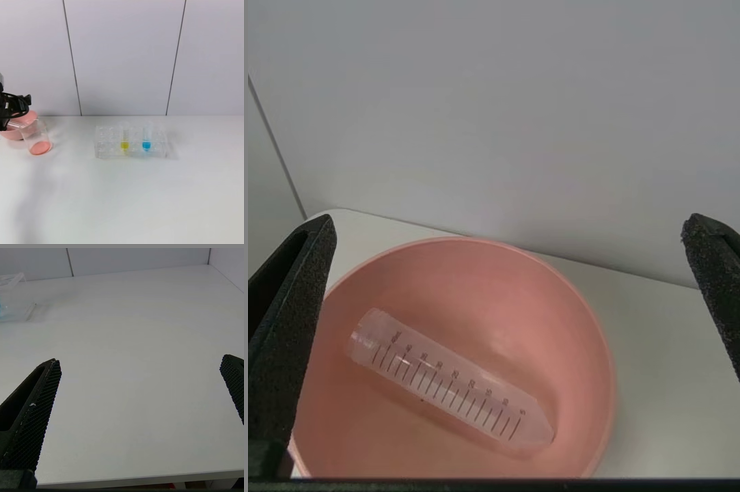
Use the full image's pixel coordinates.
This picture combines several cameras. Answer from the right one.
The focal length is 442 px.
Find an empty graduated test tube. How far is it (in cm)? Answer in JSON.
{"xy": [450, 383], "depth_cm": 23.3}
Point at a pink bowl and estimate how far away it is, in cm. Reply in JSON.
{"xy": [586, 328], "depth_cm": 22.7}
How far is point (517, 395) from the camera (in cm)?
23.5
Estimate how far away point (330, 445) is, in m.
0.20
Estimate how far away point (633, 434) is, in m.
0.26
